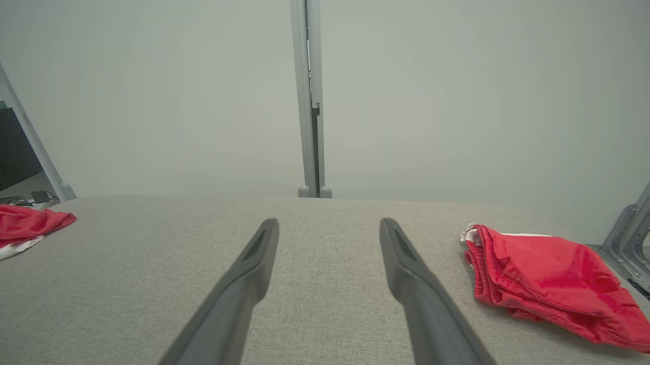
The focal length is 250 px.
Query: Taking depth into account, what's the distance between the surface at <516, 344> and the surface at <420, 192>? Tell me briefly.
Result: About 24.0 inches apart.
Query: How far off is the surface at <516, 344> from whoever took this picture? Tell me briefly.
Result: Estimated at 9.0 inches.
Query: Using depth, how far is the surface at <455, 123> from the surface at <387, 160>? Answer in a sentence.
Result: I'd say 8.1 inches.
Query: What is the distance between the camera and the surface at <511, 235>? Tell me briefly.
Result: About 13.2 inches.
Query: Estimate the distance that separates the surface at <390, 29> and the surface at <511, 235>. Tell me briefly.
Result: Just about 21.4 inches.
